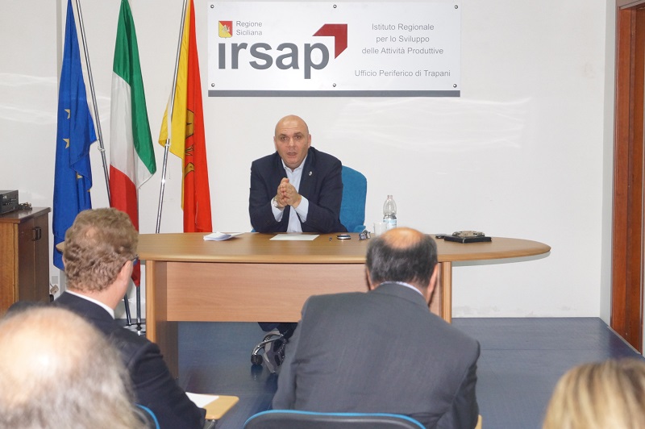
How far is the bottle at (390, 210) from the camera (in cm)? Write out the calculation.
Endpoints: (389, 194), (390, 229)
Real size ≈ 17.0 cm
Size in the image = √((390 - 389)² + (229 - 194)²) = 35 px
Focal length ≈ 1470 px
Distance from the camera = focal length × real size / size in the image = 1470 × 17.0 / 35 = 714.0 cm
